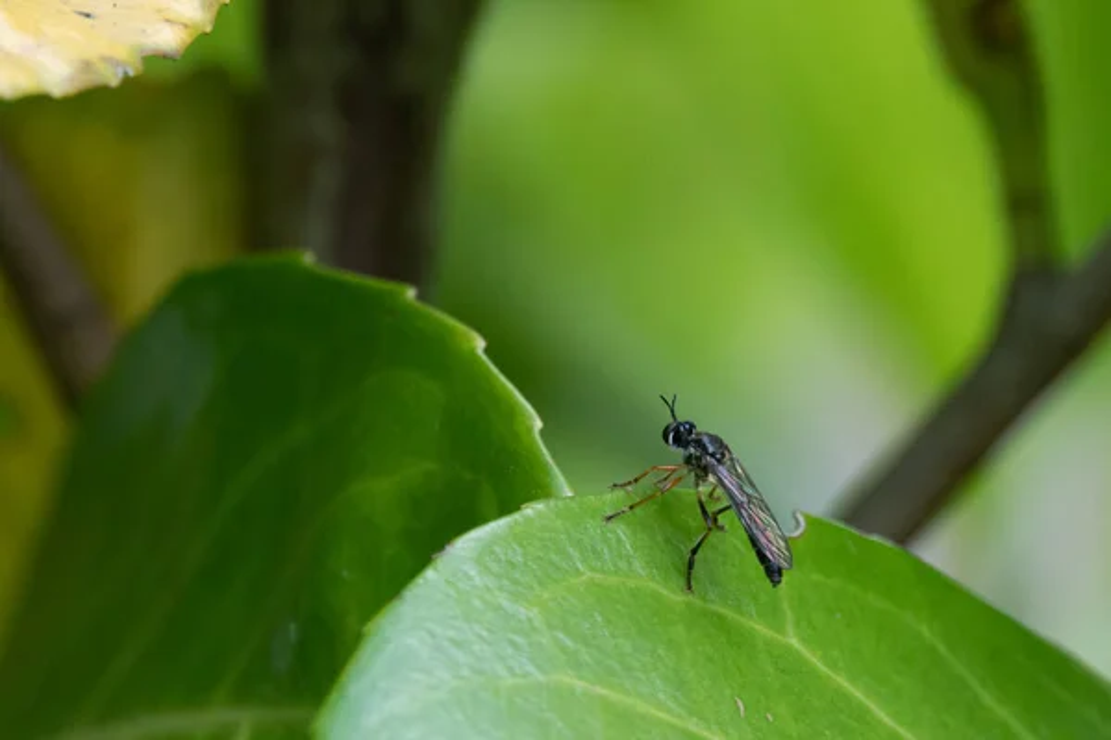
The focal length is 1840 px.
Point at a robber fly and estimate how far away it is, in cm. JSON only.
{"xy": [723, 478], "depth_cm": 9.8}
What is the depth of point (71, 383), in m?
0.13
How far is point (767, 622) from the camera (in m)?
0.08
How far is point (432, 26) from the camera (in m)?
0.11
